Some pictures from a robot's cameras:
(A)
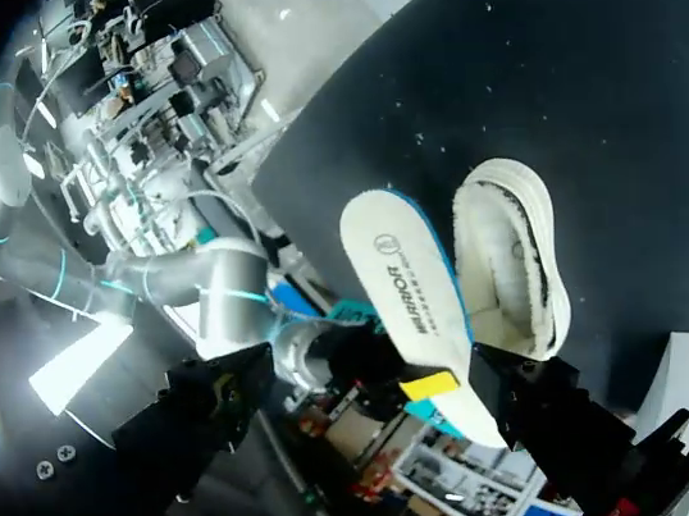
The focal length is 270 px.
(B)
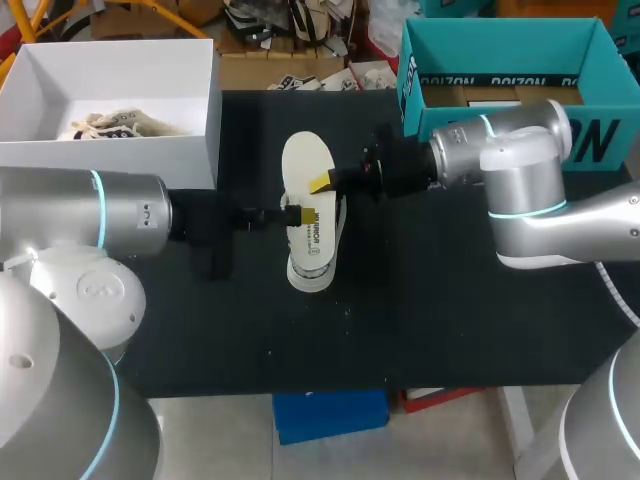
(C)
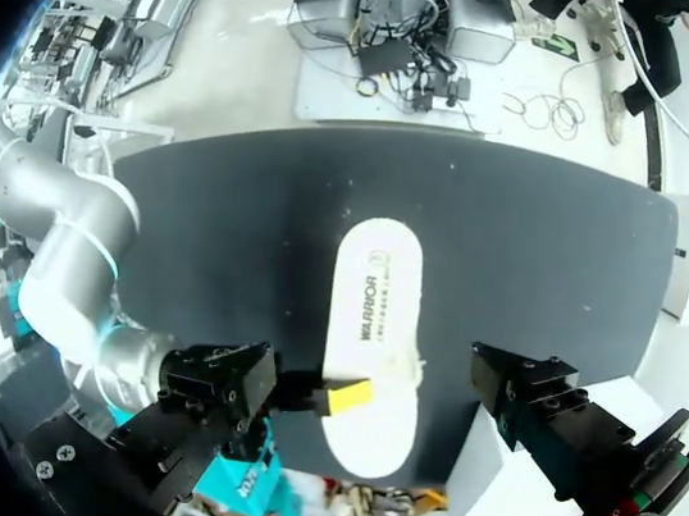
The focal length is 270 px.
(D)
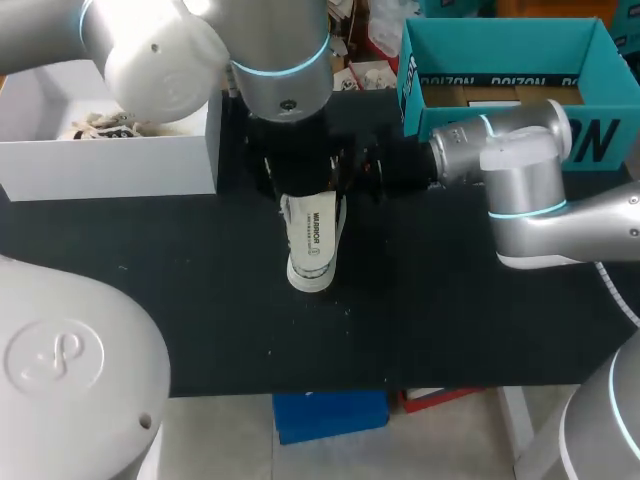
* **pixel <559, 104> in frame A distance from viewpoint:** 11.5 cm
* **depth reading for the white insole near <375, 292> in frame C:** 20.3 cm
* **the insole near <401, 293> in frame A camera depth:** 15.6 cm
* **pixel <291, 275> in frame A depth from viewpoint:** 145.5 cm
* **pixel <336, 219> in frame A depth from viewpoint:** 46.6 cm
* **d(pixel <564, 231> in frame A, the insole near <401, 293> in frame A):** 16.5 cm
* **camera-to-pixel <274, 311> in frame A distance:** 38.9 cm
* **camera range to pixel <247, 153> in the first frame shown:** 127.2 cm
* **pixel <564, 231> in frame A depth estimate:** 17.9 cm
